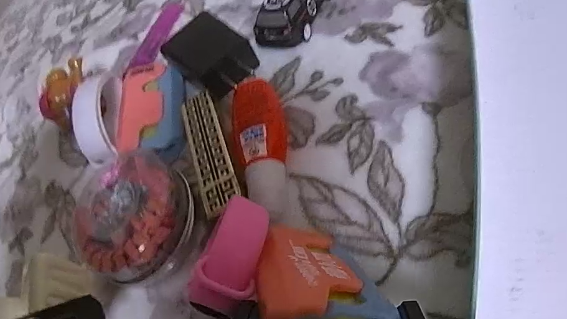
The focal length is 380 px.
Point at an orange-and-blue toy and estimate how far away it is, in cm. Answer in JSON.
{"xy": [325, 317], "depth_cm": 10.2}
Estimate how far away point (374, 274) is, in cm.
15.8
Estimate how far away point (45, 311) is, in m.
0.11
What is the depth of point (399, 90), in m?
0.19
